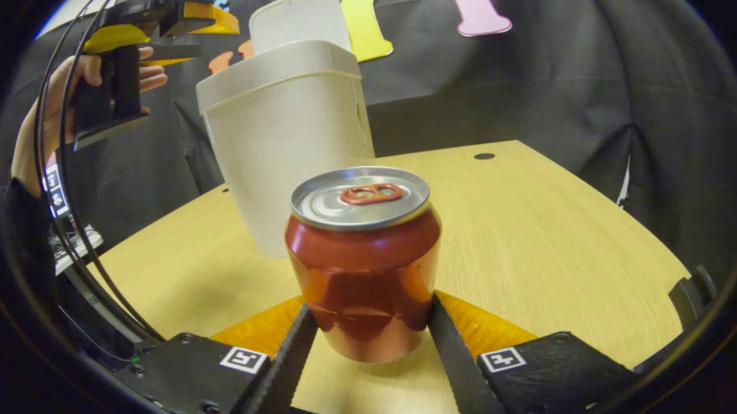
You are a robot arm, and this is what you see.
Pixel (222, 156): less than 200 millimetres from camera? No.
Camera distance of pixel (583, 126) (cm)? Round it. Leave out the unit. 51
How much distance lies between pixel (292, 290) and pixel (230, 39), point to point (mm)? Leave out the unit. 1178
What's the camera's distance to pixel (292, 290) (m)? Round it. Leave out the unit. 0.28
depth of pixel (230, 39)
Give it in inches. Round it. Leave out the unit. 30
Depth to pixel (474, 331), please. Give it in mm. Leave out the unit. 95
